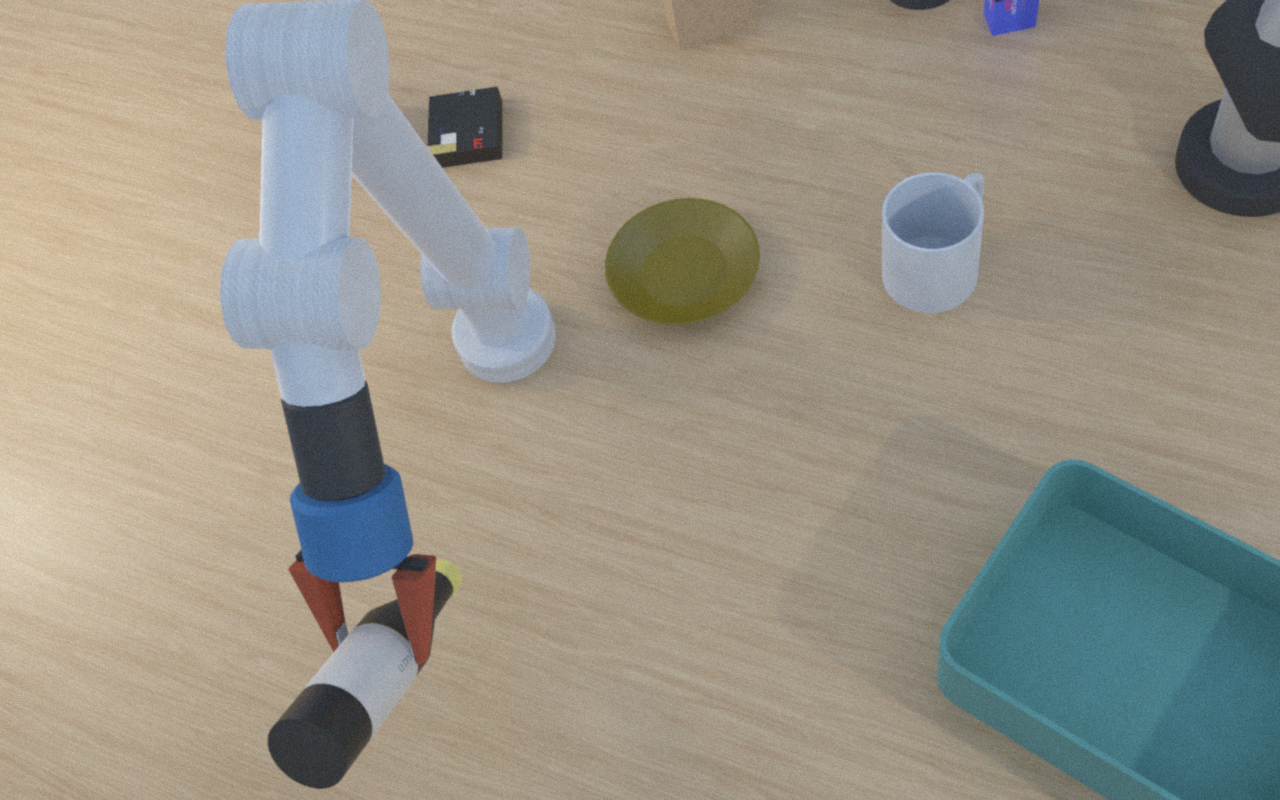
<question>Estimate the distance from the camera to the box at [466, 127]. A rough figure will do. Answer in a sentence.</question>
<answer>The image puts the box at [466, 127] at a depth of 5 feet.</answer>
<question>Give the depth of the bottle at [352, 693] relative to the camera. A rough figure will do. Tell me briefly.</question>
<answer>The depth of the bottle at [352, 693] is 3 feet.</answer>
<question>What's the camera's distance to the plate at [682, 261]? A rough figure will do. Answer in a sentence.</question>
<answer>As far as I can tell, the plate at [682, 261] is 5 feet from the camera.</answer>
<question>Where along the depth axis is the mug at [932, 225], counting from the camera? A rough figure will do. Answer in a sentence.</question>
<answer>The distance from the camera to the mug at [932, 225] is 4 feet.</answer>
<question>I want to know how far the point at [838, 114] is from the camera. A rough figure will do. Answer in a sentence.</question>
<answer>Along the camera's viewing axis, the point at [838, 114] is 5 feet out.</answer>
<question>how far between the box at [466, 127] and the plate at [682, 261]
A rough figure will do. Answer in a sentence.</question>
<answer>The vector from the box at [466, 127] to the plate at [682, 261] has a length of 1 foot.</answer>
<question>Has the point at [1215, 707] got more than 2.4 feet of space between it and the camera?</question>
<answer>Yes</answer>
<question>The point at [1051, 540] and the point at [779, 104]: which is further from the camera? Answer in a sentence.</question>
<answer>Measured from the camera, the farther of the point at [1051, 540] and the point at [779, 104] is the point at [779, 104].</answer>
